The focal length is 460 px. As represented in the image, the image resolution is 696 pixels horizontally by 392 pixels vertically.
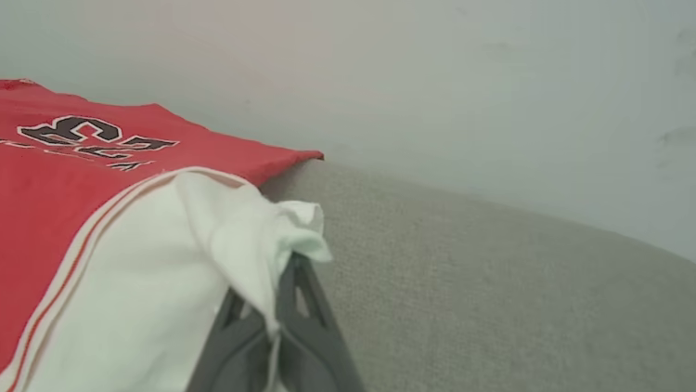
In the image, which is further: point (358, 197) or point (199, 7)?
point (199, 7)

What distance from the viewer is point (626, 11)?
470 millimetres

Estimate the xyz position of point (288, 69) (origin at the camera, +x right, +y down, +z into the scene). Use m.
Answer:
(-0.071, -0.149, 0.544)

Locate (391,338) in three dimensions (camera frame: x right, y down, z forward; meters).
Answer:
(0.023, 0.078, 0.251)

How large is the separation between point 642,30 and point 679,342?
0.30m

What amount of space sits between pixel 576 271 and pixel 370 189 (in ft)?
0.51

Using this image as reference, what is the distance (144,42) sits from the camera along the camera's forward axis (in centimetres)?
54.8

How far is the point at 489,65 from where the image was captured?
51.4 cm

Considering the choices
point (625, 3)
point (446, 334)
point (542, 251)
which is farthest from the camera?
point (625, 3)

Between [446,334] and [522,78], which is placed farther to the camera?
[522,78]

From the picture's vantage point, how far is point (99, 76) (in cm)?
58.2

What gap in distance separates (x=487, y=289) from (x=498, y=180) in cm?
30.4

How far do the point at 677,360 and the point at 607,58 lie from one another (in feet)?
1.02

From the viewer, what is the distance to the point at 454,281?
30.2 cm

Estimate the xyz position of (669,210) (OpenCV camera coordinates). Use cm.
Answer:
(36.1, 1.8, 57.2)

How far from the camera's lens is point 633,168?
0.55 metres

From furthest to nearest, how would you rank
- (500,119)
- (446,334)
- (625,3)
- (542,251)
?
(500,119), (625,3), (542,251), (446,334)

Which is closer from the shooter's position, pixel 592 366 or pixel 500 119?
pixel 592 366

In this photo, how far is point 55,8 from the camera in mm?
540

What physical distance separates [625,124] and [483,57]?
165 millimetres

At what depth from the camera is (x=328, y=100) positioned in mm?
559

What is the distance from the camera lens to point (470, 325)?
27.4 cm

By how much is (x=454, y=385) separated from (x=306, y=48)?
40.5 centimetres
